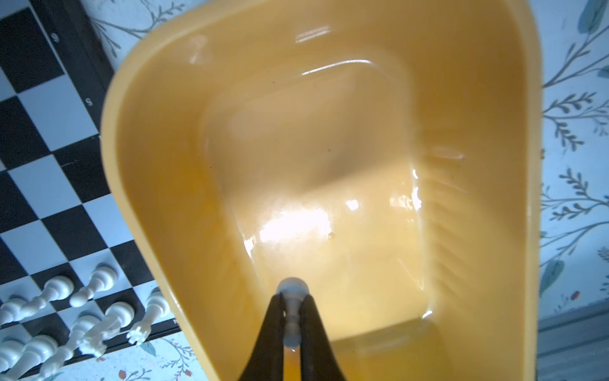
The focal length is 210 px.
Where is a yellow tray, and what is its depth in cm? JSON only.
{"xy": [477, 197], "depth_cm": 11.1}
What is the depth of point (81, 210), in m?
0.140
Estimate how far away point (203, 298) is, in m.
0.115
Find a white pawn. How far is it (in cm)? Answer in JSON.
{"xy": [292, 286], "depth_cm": 9.5}
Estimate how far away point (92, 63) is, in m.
0.119
